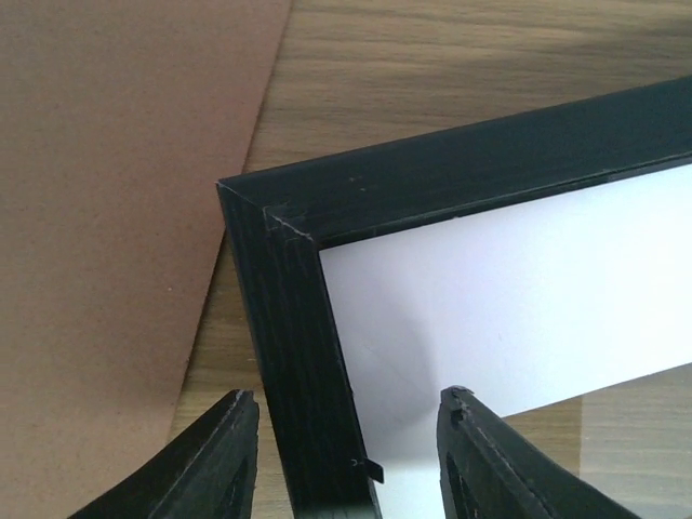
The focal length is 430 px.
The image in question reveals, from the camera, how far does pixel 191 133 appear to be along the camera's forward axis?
0.383 ft

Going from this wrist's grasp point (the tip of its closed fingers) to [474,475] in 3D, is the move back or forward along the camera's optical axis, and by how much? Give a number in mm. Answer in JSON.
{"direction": "back", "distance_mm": 23}

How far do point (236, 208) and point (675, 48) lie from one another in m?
0.140

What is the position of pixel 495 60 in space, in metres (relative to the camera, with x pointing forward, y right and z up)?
(0.124, 0.045, 0.060)

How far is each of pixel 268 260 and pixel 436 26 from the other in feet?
0.286

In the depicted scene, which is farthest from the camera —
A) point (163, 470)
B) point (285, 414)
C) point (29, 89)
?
point (29, 89)

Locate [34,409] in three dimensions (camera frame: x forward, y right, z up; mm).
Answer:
(113, -83, -39)

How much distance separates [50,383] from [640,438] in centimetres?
16.9

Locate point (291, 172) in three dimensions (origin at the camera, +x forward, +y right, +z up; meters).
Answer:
(0.093, -0.012, 0.020)

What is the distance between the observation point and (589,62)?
0.413ft

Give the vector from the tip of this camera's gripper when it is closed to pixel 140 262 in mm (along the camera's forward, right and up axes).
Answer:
(20, -57, 35)

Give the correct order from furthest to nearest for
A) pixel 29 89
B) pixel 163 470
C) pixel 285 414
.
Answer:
pixel 29 89 → pixel 285 414 → pixel 163 470

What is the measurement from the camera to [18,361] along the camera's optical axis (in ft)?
0.369

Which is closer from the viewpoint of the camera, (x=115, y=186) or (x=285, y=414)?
(x=285, y=414)

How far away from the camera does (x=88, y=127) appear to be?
4.52 inches

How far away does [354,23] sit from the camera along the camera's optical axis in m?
0.121

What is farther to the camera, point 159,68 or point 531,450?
point 159,68

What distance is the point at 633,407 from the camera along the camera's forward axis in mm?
125

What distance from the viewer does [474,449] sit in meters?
0.071

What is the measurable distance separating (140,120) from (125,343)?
6.1cm

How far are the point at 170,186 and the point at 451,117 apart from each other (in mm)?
82

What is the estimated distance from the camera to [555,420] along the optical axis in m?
0.123

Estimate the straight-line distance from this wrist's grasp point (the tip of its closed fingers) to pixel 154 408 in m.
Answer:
0.056

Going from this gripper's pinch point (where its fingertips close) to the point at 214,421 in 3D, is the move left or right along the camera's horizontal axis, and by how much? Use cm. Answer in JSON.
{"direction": "left", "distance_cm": 2.5}

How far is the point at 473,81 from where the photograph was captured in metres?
0.123

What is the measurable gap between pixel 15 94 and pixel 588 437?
0.617ft

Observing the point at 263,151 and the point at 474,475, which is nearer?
the point at 474,475
